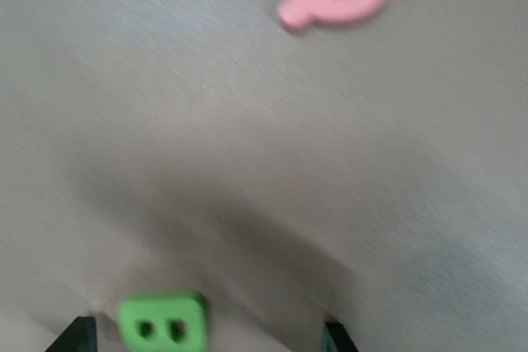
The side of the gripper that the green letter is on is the left.
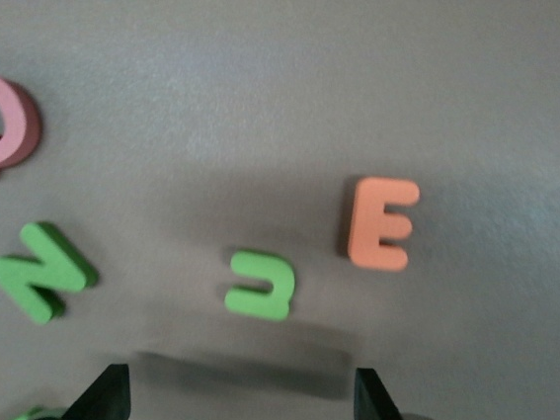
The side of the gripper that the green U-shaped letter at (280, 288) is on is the right.
